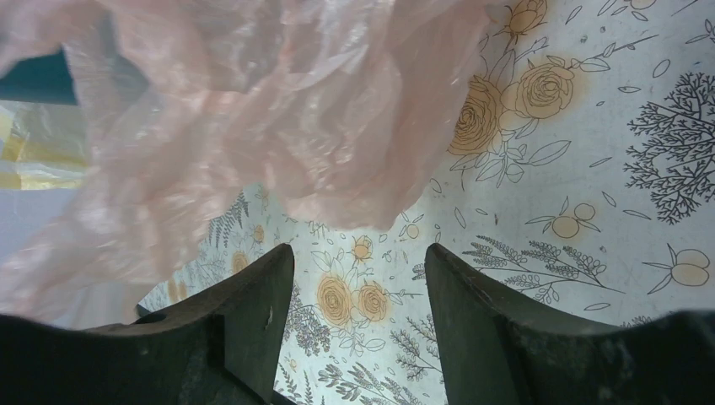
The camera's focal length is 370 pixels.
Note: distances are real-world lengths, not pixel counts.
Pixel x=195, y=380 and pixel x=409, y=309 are 191 mm apart.
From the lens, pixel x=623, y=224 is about 158 mm away.
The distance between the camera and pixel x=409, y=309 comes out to 240 mm.
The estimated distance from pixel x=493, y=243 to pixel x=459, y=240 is 21 mm.
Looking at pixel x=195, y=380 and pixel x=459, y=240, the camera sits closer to pixel x=195, y=380.
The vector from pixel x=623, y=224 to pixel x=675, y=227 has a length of 17 mm.
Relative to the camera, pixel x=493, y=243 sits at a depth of 199 mm.
